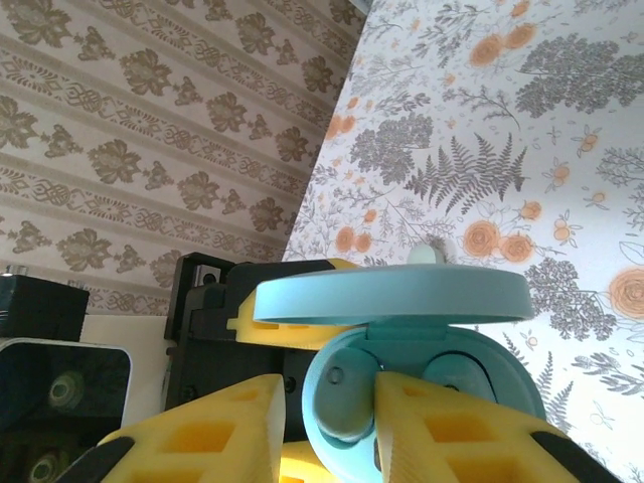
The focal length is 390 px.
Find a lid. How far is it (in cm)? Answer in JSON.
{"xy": [435, 294], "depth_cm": 6.3}
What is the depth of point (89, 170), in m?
0.57
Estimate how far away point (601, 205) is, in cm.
34.1
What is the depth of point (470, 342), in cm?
9.3
